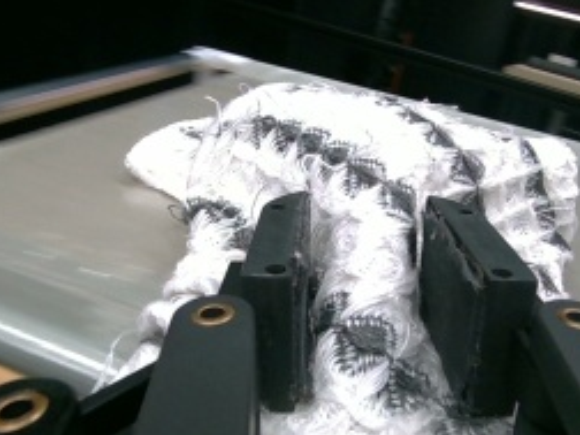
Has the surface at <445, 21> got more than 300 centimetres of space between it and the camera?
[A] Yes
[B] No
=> [B]
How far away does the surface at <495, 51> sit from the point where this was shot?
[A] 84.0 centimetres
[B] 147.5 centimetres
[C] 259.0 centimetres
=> [B]
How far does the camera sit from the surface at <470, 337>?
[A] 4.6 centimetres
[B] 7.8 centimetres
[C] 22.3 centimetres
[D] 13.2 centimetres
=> [B]
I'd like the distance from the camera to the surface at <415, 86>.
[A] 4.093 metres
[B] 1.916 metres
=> [B]
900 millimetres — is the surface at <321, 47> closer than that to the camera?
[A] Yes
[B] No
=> [B]
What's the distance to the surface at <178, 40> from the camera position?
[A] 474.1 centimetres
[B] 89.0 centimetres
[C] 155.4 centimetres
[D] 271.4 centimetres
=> [C]
